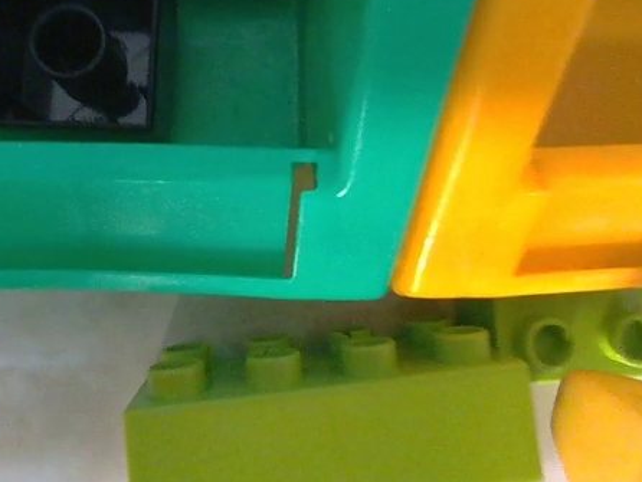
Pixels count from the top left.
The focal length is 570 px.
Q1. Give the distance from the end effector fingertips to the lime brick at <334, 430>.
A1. 1.2 centimetres.

